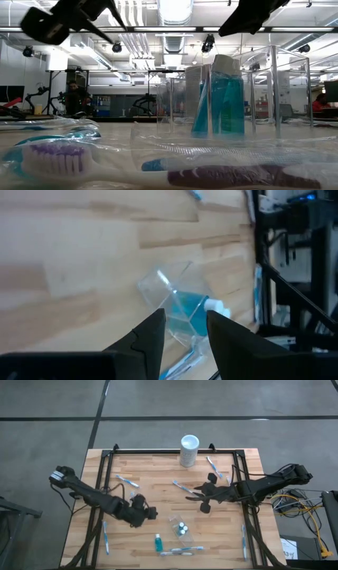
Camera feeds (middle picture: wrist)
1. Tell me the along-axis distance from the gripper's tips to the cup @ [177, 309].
0.167 m along the approach axis.
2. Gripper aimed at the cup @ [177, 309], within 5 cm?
Nope
